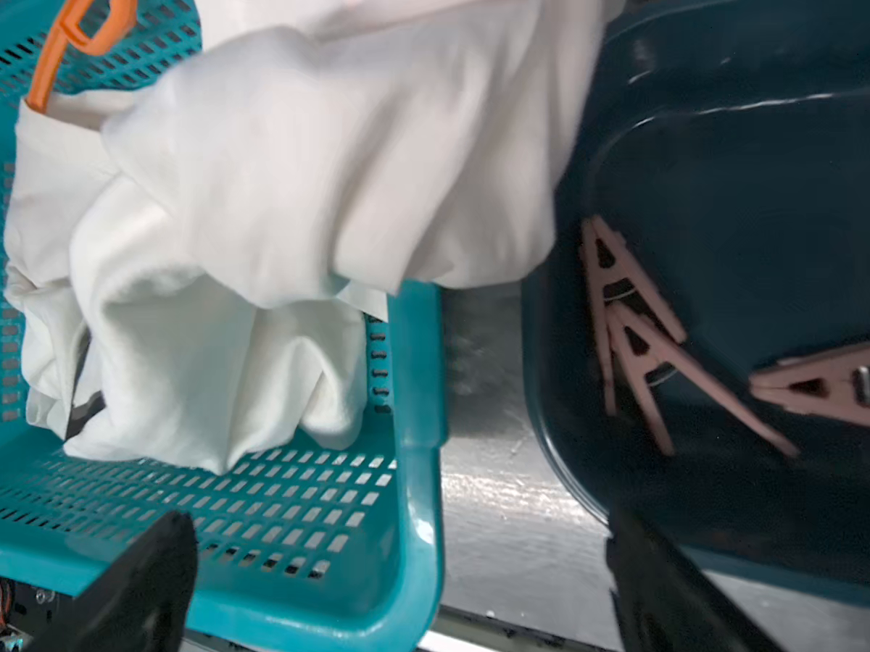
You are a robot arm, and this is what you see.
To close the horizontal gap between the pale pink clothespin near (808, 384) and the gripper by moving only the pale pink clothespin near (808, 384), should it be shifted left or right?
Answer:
Left
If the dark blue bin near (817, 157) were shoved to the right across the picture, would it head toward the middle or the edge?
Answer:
The edge
